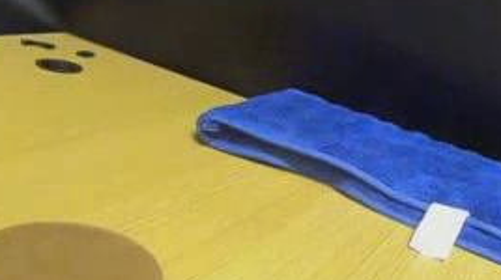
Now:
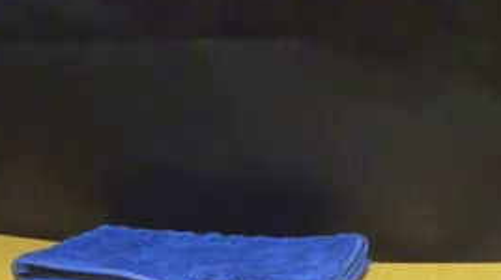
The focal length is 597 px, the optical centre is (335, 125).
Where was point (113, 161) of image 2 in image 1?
[340, 31]
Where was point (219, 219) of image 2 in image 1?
[425, 117]
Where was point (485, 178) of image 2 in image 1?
out of view
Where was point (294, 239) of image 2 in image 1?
out of view
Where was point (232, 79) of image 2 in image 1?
out of view
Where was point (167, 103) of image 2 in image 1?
out of view
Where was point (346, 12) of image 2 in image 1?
out of view
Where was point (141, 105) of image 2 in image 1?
out of view
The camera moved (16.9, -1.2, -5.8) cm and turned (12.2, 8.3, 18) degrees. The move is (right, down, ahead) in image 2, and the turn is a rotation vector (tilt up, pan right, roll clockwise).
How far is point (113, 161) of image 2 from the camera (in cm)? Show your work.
Same point in image 1: (340, 31)
Lens distortion: too large to triangulate
Depth by eye: about 68.1 cm
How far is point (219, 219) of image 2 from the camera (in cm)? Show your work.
Same point in image 1: (425, 117)
Lens distortion: too large to triangulate
Depth by eye: about 68.3 cm
